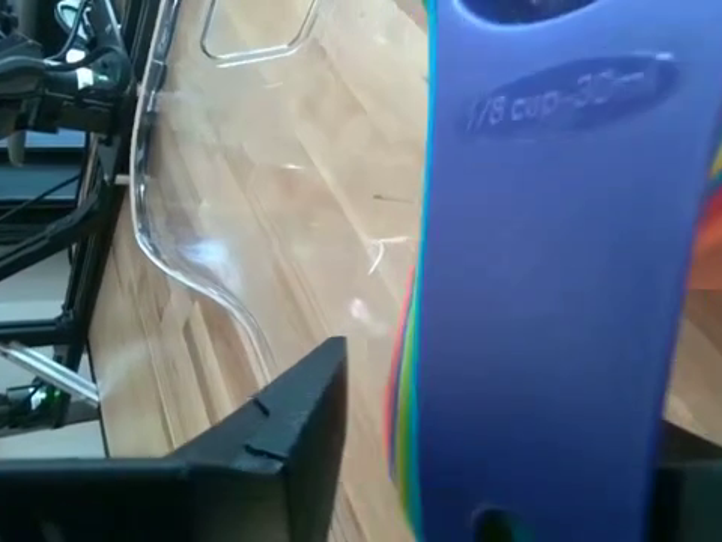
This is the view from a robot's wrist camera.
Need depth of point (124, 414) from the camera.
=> about 56.7 cm
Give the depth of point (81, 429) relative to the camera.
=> about 81.0 cm
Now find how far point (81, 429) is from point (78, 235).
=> about 40.6 cm
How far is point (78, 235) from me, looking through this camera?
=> about 57.3 cm
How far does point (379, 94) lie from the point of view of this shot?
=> about 22.3 cm
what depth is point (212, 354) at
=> about 37.1 cm
